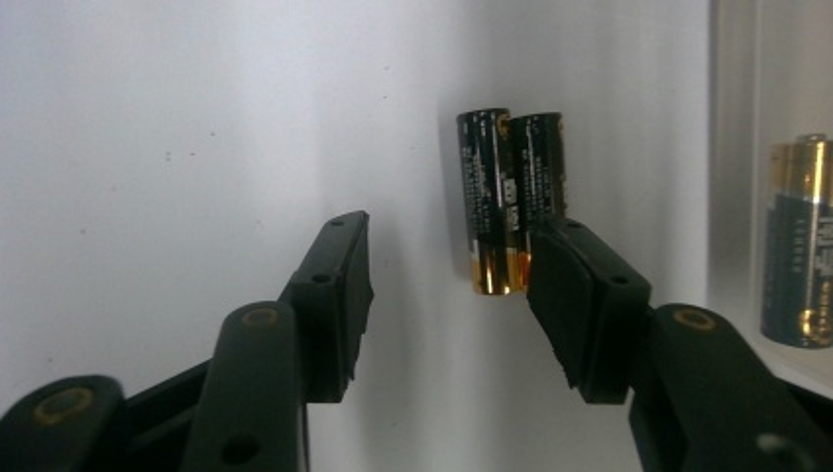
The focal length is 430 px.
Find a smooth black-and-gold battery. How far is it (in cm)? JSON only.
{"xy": [488, 164], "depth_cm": 10.9}
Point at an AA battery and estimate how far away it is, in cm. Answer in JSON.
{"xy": [537, 128], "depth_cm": 11.0}
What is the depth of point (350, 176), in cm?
11.9
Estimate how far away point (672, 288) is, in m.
0.136
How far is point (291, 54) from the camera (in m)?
0.112
